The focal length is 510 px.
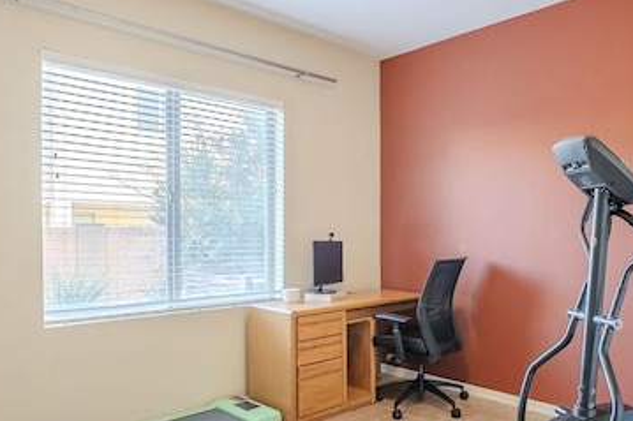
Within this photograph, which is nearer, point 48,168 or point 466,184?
point 48,168

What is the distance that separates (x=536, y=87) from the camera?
3.32 m

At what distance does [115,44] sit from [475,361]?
315 cm

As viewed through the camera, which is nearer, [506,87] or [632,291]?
[632,291]

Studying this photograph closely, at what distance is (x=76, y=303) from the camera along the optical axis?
10.2 feet

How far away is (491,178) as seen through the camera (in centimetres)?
357

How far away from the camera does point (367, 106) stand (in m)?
4.43

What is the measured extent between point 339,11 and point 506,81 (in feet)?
4.16

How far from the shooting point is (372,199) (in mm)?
4430

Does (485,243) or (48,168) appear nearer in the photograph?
(48,168)

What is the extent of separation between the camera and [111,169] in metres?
3.21

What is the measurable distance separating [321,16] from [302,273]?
1.88 meters

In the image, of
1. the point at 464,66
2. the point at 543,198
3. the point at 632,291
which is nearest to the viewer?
the point at 632,291

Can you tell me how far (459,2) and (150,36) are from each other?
195 cm

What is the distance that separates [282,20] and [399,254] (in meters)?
2.03

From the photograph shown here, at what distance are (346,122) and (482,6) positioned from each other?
1418 millimetres

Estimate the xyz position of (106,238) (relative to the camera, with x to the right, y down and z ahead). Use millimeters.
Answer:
(-1185, 171, 3191)

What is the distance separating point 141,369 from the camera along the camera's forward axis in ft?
10.5

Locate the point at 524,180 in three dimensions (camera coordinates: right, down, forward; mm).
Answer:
(1451, -210, 3350)

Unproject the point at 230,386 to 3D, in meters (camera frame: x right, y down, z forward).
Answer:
(-0.56, 1.21, 3.55)

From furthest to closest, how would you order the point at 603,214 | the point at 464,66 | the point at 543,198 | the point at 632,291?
the point at 464,66 > the point at 543,198 > the point at 632,291 > the point at 603,214

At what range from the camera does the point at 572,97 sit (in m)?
3.11

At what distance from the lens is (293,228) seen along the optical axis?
3920mm
